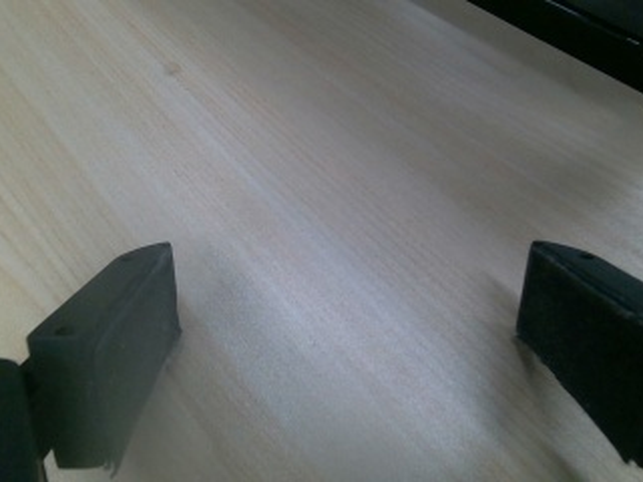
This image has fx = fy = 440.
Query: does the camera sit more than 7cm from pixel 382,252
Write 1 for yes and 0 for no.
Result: 1
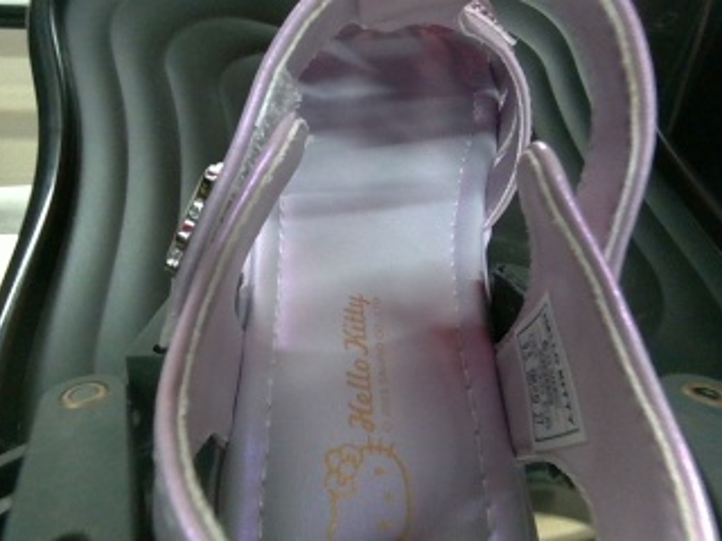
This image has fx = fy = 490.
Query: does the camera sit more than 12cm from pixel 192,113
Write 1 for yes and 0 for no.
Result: 1
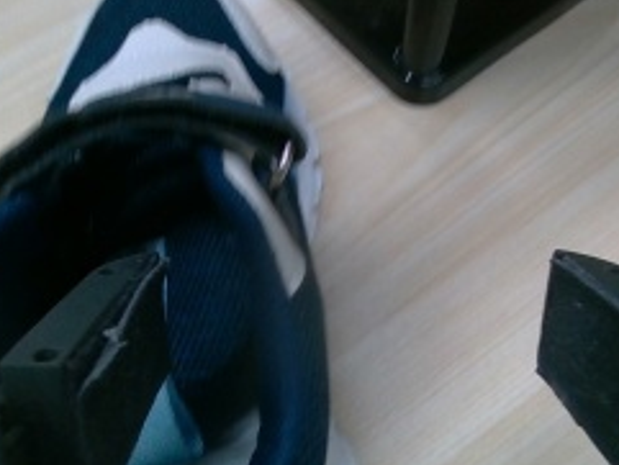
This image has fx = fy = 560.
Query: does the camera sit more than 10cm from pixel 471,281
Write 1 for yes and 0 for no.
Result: 1
